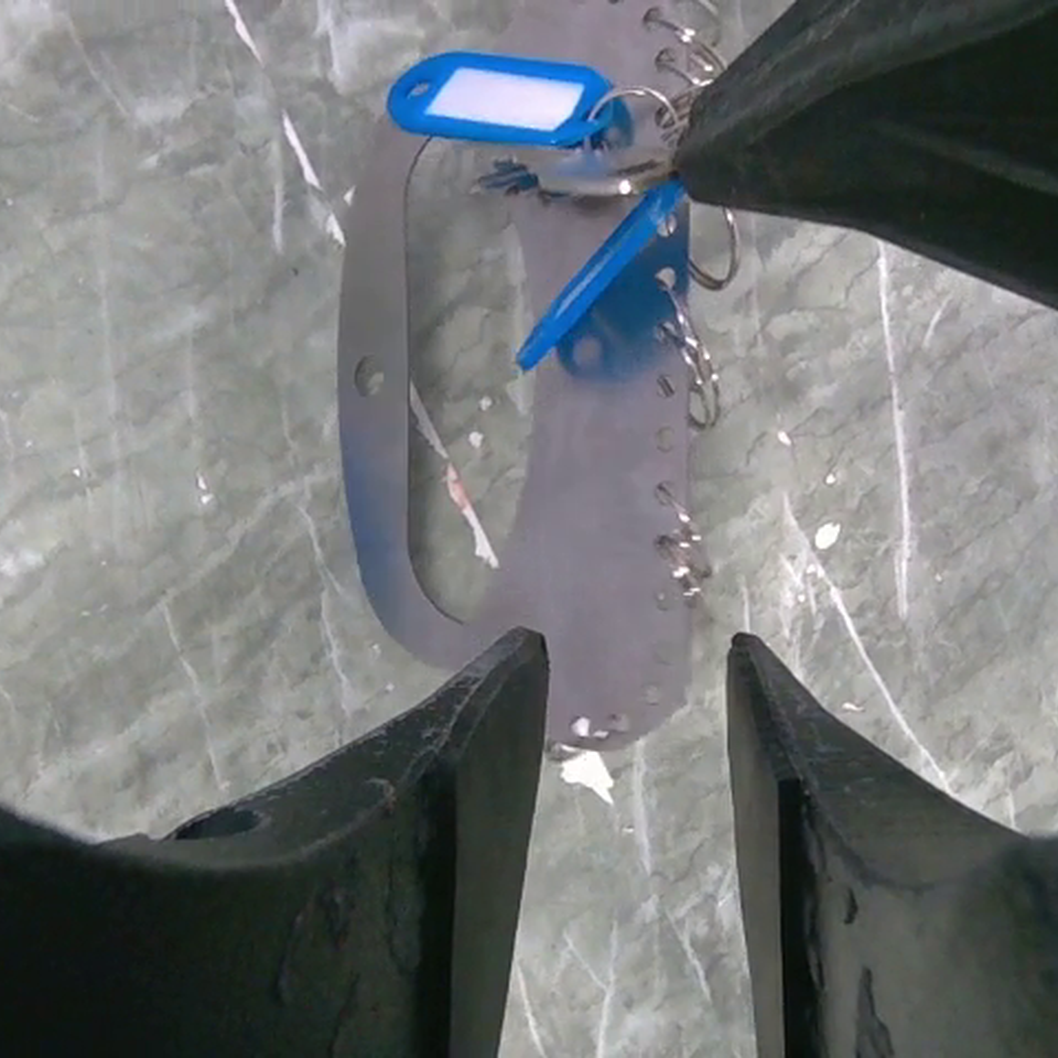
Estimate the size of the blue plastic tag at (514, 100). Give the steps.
True size ≈ 4.6 cm
Edges: (391, 89), (622, 110)
Size in pixels = sqrt((622 - 391)^2 + (110 - 89)^2) = 232 px
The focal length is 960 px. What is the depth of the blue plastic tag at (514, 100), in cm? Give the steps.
Distance from the camera = focal length * true size / size in pixels = 960 * 4.6 / 232 = 19.0 cm
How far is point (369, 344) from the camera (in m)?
0.213
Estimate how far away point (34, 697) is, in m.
0.186
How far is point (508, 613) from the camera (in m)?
0.221
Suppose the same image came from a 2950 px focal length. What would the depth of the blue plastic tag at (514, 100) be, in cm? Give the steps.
Distance from the camera = focal length * true size / size in pixels = 2950 * 4.6 / 232 = 58.5 cm
